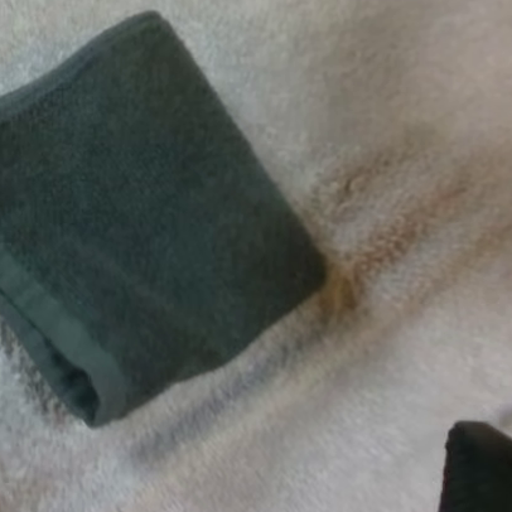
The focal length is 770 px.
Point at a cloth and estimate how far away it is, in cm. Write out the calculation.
Position in the image: (129, 233)
Edge pixels: (37, 81), (212, 369)
Apparent size = sqrt((212 - 37)^2 + (369 - 81)^2) = 337 px
True size: about 15.4 cm
Distance = focal length * true size / apparent size = 770 * 15.4 / 337 = 35.2 cm
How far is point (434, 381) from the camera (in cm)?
38.9
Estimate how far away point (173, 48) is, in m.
0.39
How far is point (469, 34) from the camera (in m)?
0.47
